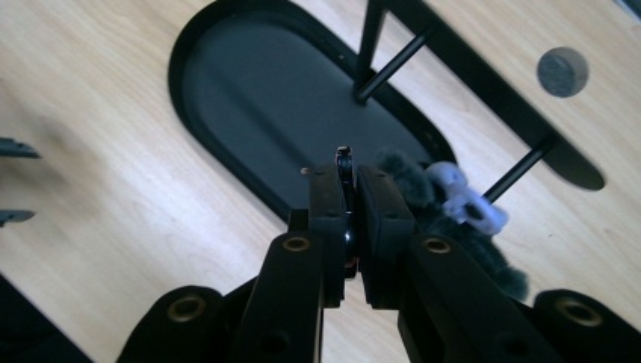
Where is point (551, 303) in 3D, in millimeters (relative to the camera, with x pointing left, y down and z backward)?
(-42, 22, -60)

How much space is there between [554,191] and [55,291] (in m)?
0.50

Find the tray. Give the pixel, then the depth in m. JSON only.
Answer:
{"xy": [250, 83], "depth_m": 0.321}

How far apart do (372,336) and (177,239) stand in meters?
0.21

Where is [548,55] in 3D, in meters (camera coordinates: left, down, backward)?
(-0.223, -0.123, -0.318)

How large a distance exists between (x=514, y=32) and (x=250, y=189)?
11.84 inches

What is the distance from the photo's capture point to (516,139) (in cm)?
31.8

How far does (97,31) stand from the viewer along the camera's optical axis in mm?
327

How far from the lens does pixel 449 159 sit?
0.30 meters

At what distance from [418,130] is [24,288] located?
41.2cm

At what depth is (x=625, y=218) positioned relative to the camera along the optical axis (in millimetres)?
314

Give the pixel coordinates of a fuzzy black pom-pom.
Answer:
(408, 185)

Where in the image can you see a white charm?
(470, 204)

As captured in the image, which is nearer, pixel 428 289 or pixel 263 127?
pixel 428 289

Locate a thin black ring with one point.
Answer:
(345,161)

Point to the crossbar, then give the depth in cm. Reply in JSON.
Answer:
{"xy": [486, 83], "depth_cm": 13.2}

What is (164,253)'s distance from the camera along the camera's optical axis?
1.045ft

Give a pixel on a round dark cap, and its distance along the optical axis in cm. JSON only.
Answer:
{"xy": [564, 71], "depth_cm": 31.8}

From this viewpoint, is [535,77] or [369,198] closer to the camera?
[369,198]

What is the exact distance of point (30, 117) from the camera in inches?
12.84

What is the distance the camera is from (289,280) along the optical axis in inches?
2.46

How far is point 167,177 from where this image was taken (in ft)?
1.05
